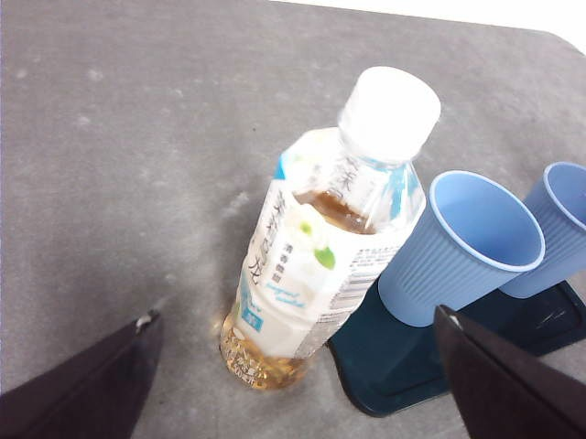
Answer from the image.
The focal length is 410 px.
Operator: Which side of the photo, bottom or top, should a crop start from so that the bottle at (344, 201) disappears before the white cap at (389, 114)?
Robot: bottom
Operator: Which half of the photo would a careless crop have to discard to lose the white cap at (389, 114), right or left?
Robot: right
